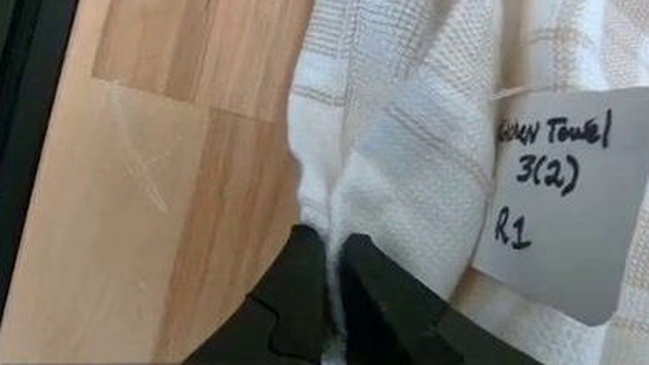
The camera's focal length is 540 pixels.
> Can you tell how far the paper tag located at <573, 201> is from the camera? Tell me briefly.
107 mm or so.
> Does the spot at pixel <163, 350> lie beyond 300 mm of the camera?
no
> Is the spot at pixel <482, 77> less than 200 mm away from where the picture was taken?
yes
> The spot at pixel <216, 121> is how far from the camera? Tell me briefly.
The camera is 133 mm from the spot at pixel <216, 121>.
> Tell me how far into the scene the spot at pixel <218, 238> sits, measured from the camera. Tell me briefly.
It's about 135 mm away.
